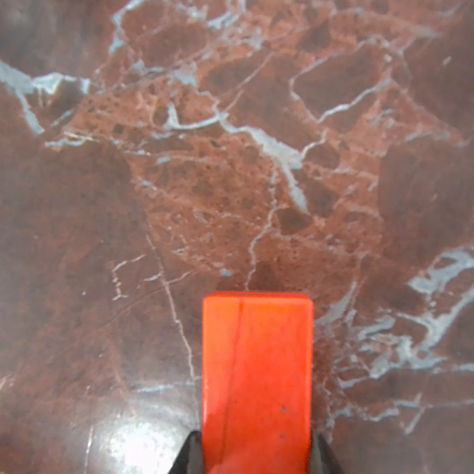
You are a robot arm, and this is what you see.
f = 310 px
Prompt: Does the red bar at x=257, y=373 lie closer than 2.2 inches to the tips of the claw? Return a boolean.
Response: true

